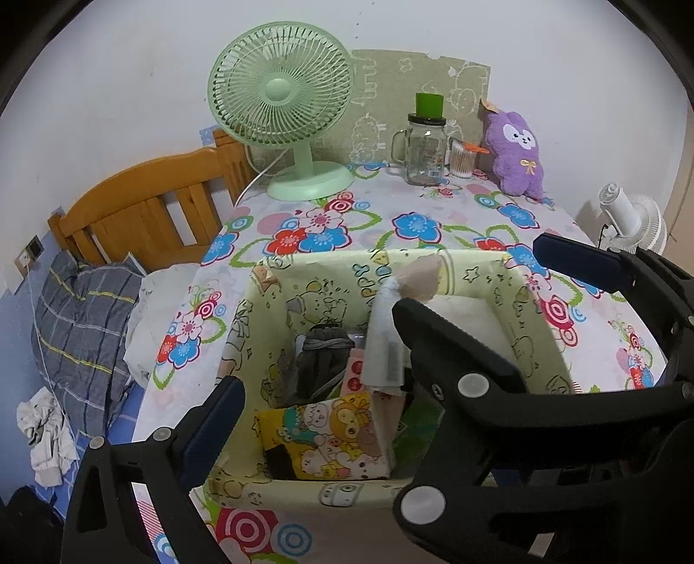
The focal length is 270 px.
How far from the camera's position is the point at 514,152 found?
420 millimetres

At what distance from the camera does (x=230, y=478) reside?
9.2 centimetres

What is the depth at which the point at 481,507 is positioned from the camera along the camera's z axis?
0.107 ft

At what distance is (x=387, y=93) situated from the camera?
0.44m

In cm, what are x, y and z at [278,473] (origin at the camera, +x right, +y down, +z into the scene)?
(-4.4, 10.6, 13.6)

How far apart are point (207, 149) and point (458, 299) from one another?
24.48 inches

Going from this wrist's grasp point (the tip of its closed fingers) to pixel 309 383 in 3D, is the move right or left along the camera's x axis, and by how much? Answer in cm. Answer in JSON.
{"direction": "left", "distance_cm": 2.9}

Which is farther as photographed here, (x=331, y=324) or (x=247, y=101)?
(x=247, y=101)

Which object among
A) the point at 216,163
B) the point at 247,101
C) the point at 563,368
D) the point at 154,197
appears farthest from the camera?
the point at 154,197

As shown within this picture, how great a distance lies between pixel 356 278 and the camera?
0.633 feet

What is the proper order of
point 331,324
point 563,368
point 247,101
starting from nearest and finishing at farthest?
point 563,368, point 331,324, point 247,101

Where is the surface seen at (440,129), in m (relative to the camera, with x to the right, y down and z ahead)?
(0.165, -0.317, 0.393)

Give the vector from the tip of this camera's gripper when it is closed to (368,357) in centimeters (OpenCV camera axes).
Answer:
(1.0, -0.6, 0.8)

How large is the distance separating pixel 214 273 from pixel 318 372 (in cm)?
23.7

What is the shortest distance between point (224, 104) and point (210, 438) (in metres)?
0.42

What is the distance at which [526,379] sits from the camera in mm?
145

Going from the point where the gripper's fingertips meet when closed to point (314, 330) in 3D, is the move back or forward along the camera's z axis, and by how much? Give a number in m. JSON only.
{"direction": "forward", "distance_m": 0.077}

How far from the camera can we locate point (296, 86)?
26.8 centimetres

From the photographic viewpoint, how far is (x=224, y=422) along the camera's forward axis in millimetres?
88

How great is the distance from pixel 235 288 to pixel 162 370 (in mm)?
137

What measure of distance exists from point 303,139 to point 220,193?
0.36m

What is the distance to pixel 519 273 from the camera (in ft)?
0.54

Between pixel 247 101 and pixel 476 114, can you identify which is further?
pixel 476 114

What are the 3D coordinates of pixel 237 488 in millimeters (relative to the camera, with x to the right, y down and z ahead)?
(-48, 79, 87)

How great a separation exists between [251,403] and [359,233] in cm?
28.7

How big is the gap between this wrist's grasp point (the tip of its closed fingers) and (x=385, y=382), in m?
0.02

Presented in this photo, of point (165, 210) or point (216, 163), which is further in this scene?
point (165, 210)
